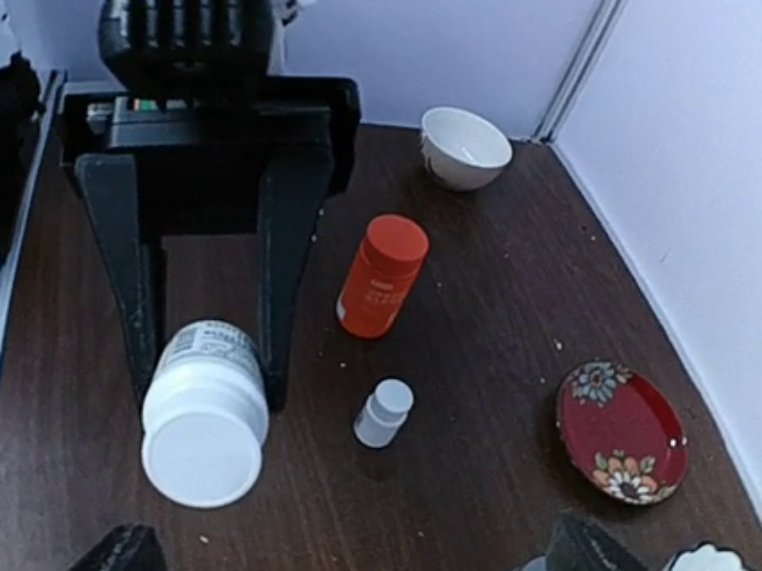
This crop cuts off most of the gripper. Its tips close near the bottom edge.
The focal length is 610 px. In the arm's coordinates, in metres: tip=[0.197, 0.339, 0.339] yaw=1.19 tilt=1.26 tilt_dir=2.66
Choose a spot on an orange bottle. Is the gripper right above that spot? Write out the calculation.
Orange bottle: at (396, 246)
Spot straight below the gripper: below the picture
Gap right in the picture ~ 0.101 m
Gap up in the picture ~ 0.319 m
Picture right, in the arm's axes = (cos(yaw), sin(yaw)) = (cos(1.19), sin(1.19)) = (0.372, 0.928)
Picture up, in the arm's axes = (-sin(yaw), cos(yaw)) = (-0.928, 0.372)
Move = gap right * picture right + gap up * picture up = 0.101 * (0.372, 0.928) + 0.319 * (-0.928, 0.372) = (-0.258, 0.212) m
Goal = tip + move = (0.197, 0.339) + (-0.258, 0.212) = (-0.061, 0.551) m
Length of the move = sqrt((-0.258)**2 + 0.212**2) = 0.334 m
Lined up (within 0.02 m)? 0.334 >= 0.02, so no
